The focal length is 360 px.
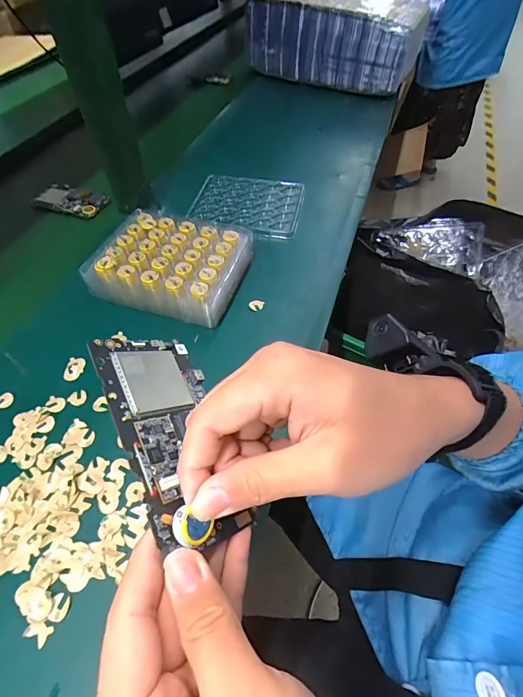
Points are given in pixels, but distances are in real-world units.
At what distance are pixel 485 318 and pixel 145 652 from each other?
20.48 inches

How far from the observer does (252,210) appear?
561 millimetres

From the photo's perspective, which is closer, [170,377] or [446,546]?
[170,377]

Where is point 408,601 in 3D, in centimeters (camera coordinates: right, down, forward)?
(14.1, 24.3, 34.6)

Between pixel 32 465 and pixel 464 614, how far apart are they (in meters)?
0.38

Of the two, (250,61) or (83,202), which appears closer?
(83,202)

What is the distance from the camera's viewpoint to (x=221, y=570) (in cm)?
18.6

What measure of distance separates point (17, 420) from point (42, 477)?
0.07 meters

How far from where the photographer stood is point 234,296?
18.01 inches

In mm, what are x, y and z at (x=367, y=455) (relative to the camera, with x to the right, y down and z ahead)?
(48, 49, 165)

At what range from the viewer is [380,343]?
248mm

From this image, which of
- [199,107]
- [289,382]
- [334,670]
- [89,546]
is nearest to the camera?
[289,382]

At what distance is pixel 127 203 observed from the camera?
513 mm

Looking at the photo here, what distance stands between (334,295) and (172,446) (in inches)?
12.71

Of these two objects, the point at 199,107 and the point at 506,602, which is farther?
the point at 199,107

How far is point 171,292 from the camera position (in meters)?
0.41

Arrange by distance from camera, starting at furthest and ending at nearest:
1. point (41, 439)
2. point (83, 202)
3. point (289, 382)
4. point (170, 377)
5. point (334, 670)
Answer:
point (83, 202), point (334, 670), point (41, 439), point (170, 377), point (289, 382)

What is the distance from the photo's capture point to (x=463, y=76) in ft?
4.83

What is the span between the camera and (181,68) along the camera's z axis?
1.04 metres

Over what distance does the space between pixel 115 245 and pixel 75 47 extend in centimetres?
19.4

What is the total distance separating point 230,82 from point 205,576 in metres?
1.01

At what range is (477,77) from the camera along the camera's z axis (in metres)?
1.47

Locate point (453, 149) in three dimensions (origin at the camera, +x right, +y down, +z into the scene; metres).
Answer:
(0.980, -1.019, 1.846)
